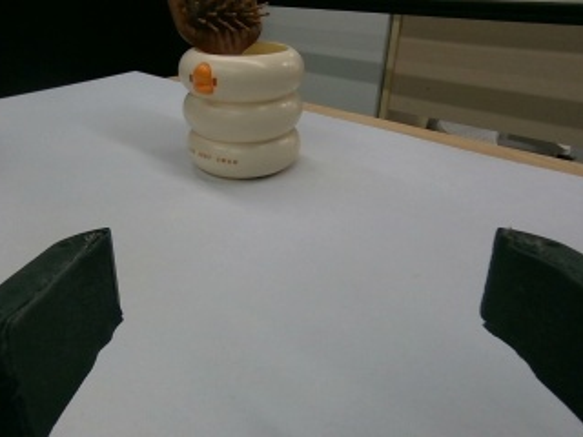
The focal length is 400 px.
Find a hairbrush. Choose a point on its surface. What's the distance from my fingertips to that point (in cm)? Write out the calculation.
Where the fingertips would meet: pixel (294, 241), depth ≈ 11.2 cm
Hairbrush: pixel (217, 22), depth ≈ 31.7 cm
Forward = object depth − fingertip depth = 31.7 − 11.2 = 20.5 cm
Right of the fingertips ≈ -4.5 cm
Down from the fingertips ≈ -16.3 cm
Distance = √(forward² + right² + down²) = √(20.5² + (-4.5)² + (-16.3)²) = 26.6 cm
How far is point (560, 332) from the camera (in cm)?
7.5
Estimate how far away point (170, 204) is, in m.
0.305
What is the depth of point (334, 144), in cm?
41.2
